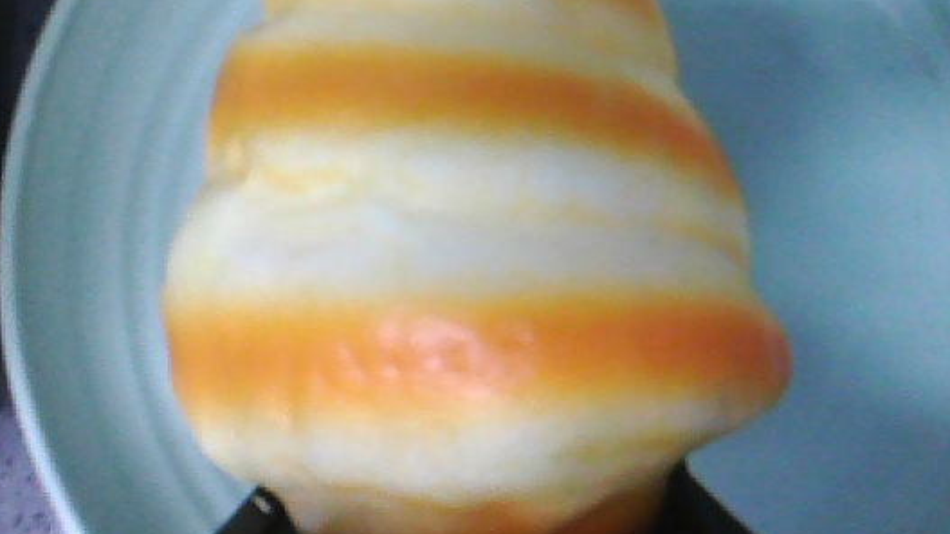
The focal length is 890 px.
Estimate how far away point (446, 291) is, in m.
0.08
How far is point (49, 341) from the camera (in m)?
0.16
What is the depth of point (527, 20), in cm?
9.0
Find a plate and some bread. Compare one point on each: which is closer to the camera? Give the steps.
Plate: at (855, 17), depth ≈ 16.4 cm
Bread: at (464, 309), depth ≈ 7.8 cm
Compare the depths: 7.8 < 16.4
Answer: bread
